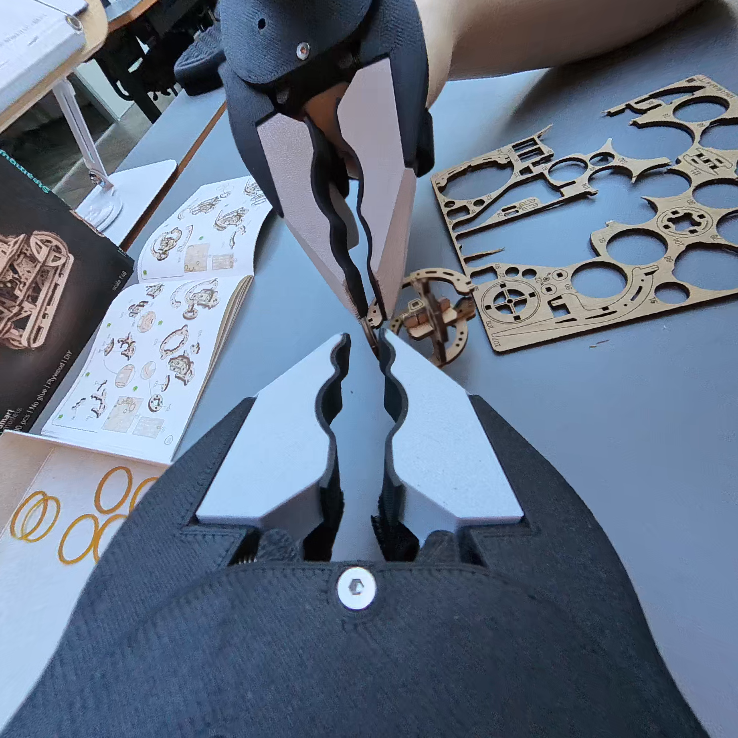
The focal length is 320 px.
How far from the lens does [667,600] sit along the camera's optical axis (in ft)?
0.372

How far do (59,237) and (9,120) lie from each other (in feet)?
0.390

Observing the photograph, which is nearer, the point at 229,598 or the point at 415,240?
the point at 229,598

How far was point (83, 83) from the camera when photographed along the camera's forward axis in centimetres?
312.5

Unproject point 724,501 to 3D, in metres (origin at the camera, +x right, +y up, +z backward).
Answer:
(0.130, -0.048, -0.120)

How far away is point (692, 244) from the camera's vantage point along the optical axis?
16.4 cm

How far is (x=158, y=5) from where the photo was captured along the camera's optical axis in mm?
1665

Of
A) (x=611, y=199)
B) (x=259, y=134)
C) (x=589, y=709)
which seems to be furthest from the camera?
(x=611, y=199)

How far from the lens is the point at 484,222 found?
0.212 meters

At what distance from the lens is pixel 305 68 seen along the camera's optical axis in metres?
0.132

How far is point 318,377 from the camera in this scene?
0.103 meters

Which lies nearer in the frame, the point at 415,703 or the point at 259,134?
the point at 415,703

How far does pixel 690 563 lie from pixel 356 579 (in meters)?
0.135

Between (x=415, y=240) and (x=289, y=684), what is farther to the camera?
(x=415, y=240)

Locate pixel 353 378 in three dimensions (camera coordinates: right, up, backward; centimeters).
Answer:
(-1.0, -0.5, -19.3)

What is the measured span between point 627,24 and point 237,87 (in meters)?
0.283

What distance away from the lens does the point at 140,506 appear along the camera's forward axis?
6.6 centimetres

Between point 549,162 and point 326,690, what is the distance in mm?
291

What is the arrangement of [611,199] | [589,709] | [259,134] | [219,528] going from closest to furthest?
[589,709]
[219,528]
[259,134]
[611,199]

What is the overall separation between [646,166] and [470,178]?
4.09 inches

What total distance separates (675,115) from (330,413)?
11.61 inches

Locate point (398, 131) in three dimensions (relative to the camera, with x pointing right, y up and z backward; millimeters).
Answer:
(12, 96, -128)

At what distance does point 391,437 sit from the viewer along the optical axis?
82 millimetres
